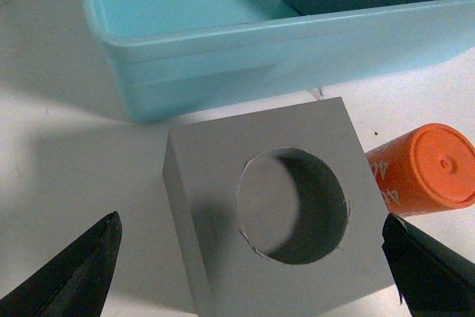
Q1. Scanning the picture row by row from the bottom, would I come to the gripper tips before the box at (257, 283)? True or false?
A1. false

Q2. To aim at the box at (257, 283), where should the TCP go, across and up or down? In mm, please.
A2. right: 7 millimeters, down: 37 millimeters

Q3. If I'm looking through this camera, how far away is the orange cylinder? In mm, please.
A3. 158 millimeters

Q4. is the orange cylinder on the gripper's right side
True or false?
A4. true

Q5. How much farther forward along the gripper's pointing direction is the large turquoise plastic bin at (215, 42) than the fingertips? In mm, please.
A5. 62 millimeters

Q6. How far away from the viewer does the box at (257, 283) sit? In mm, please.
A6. 124 millimeters

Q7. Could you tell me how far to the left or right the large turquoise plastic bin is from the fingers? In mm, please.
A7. left: 9 millimeters

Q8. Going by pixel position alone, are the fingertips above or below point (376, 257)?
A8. above

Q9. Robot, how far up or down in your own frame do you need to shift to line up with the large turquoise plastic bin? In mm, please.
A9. up: 40 millimeters

